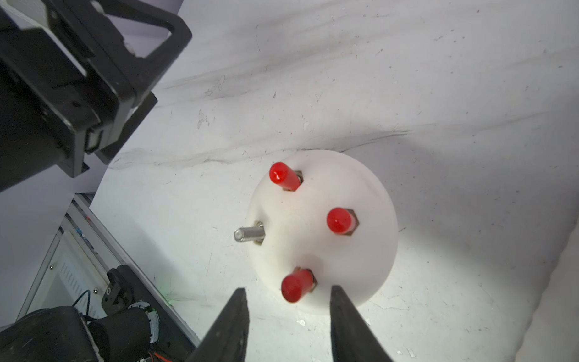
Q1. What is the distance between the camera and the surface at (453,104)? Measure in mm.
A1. Depth: 212 mm.

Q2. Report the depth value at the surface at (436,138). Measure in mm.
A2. About 212 mm.

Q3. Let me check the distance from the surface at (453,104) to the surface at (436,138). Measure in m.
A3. I'd say 0.035 m.

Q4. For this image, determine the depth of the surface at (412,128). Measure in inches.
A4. Maybe 8.7 in.

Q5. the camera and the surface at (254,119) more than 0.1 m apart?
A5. yes

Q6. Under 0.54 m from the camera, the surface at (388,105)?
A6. yes

